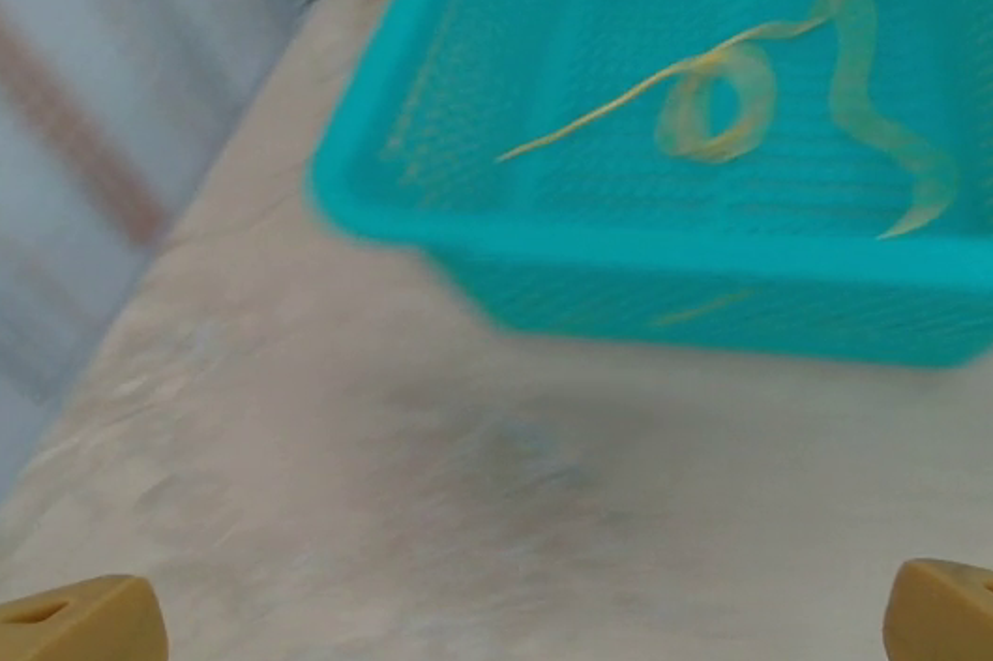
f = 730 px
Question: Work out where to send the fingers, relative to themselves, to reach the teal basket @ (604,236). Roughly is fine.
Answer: It's 2 centimeters to the right, 1 centimeter up and 12 centimeters forward.

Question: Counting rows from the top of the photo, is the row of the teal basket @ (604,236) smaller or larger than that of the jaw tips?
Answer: The row number is smaller for the teal basket @ (604,236).

